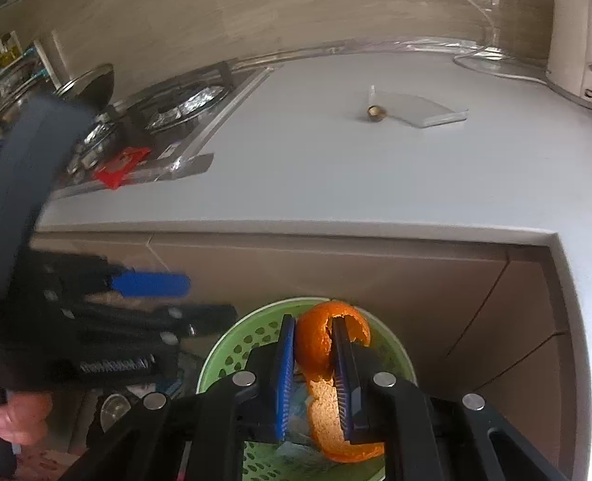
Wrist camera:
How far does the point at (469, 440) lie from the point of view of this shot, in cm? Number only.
4.4
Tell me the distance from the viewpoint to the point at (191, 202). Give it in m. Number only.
0.310
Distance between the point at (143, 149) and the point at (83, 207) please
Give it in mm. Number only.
148
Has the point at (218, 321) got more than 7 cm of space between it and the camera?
yes
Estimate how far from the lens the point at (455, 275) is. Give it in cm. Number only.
26.4
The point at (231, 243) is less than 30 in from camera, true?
yes
